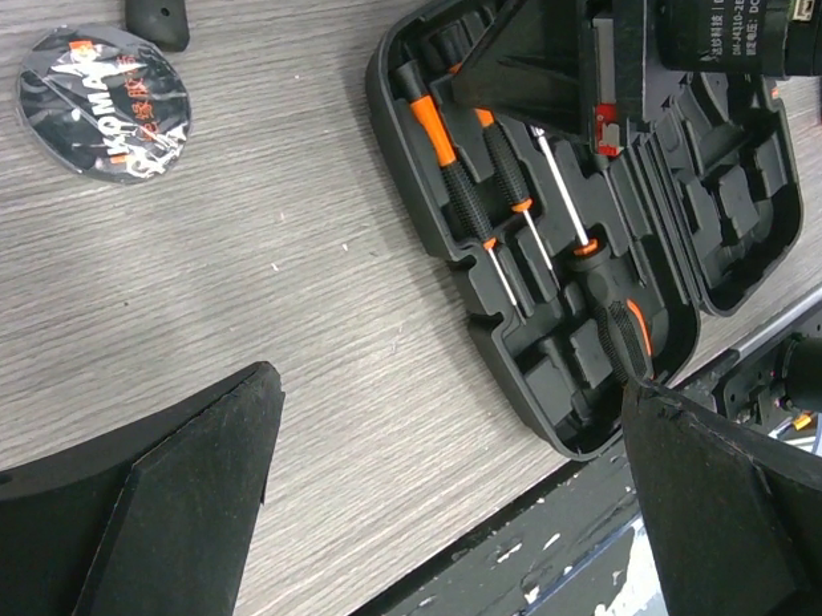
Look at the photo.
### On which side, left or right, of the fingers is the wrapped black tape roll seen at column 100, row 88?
left

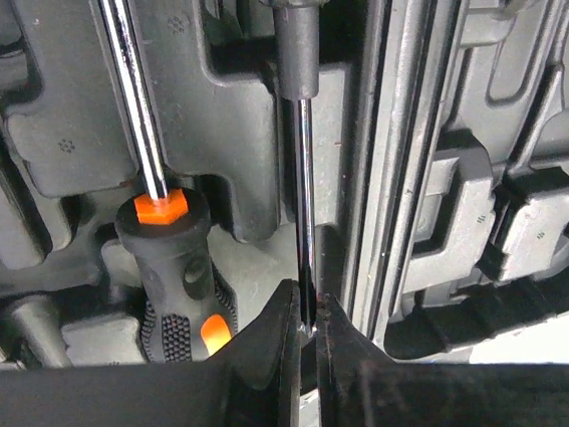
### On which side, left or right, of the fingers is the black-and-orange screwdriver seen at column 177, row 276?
left

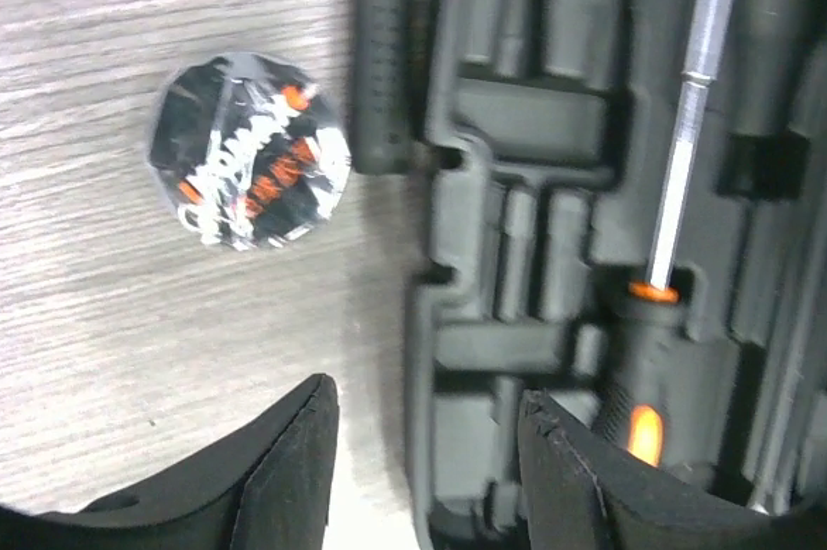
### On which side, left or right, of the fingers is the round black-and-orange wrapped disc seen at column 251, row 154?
left

